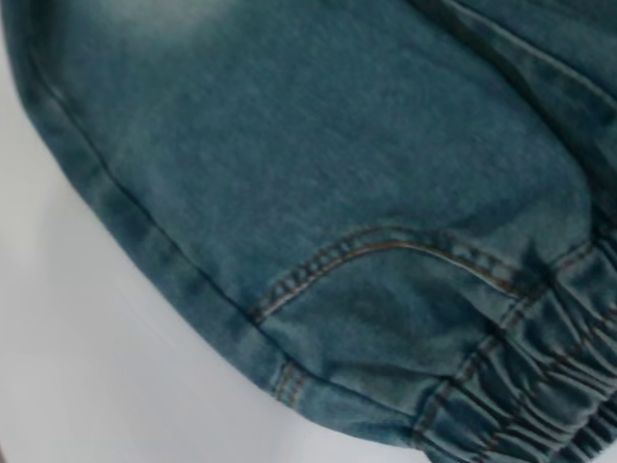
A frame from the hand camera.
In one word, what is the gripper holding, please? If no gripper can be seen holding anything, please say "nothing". Nothing
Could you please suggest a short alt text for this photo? Blue denim garment with gathered elastic
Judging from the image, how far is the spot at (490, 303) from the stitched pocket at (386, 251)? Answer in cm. 4.8
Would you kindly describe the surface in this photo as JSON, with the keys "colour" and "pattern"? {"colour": "white", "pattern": "plain"}
